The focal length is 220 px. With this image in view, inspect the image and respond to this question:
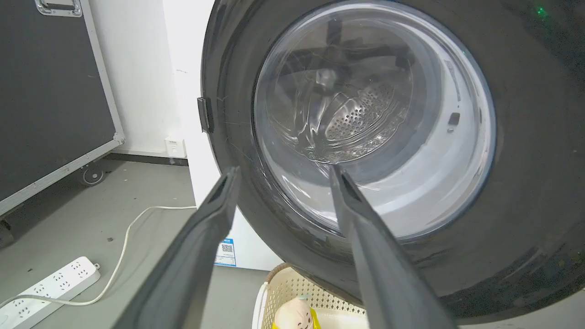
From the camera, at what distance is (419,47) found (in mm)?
346

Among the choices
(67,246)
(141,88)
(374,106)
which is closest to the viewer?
(374,106)

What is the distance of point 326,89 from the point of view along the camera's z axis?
1.344 ft

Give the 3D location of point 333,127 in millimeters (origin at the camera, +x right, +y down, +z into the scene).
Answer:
(87, -65, 442)

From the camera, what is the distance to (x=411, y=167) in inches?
17.46

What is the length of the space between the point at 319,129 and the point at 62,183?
1.27 meters

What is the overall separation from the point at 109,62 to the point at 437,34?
1.19m

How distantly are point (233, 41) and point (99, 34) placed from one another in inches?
37.09

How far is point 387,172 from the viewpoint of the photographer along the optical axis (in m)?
0.46

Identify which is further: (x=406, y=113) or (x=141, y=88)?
(x=141, y=88)

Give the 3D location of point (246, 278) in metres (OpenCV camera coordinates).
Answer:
(-0.119, 0.330, 0.621)

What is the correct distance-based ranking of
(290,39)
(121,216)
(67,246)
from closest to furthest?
1. (290,39)
2. (67,246)
3. (121,216)

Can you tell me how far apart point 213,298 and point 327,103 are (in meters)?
0.55

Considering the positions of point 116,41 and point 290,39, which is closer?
point 290,39

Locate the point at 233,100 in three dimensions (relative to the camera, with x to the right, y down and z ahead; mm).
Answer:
(-95, -101, 378)

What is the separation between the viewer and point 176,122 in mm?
1037

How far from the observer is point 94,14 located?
83.7 centimetres

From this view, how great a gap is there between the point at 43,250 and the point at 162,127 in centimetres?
62.2

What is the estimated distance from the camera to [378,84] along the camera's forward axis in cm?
39.6

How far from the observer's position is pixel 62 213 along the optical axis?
834 millimetres

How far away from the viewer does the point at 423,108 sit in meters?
0.39

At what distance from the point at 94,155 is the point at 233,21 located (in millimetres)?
976
